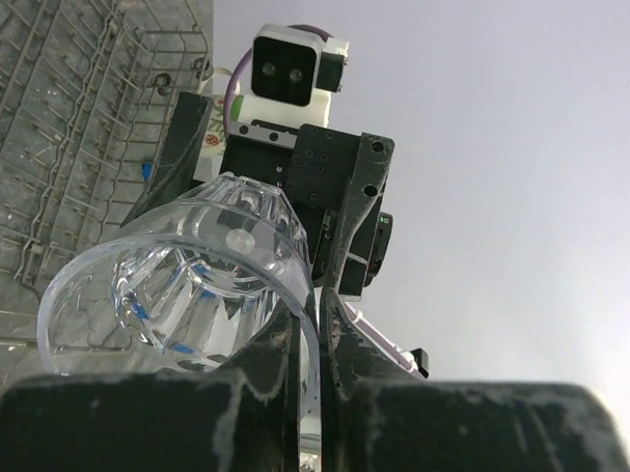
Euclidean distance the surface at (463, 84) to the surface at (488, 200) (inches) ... 8.8
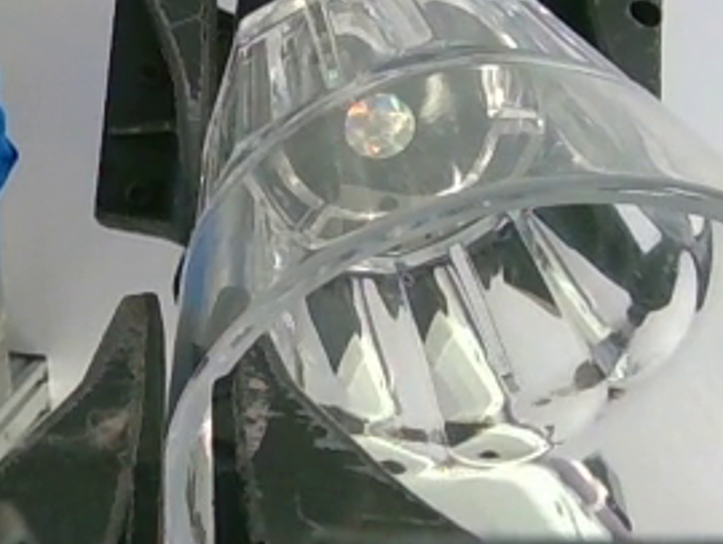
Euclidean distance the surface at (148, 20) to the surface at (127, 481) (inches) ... 7.2
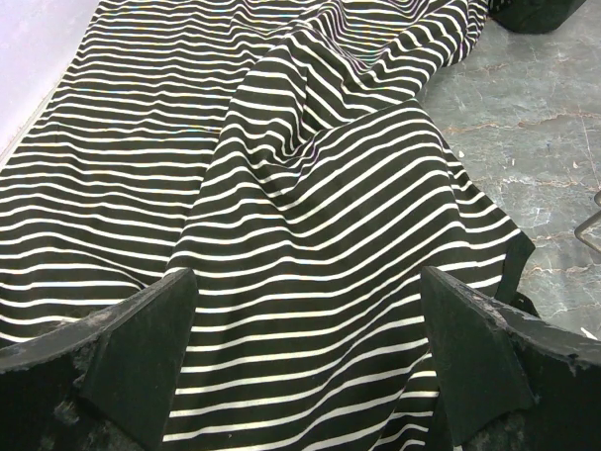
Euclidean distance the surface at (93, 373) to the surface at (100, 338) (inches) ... 0.3
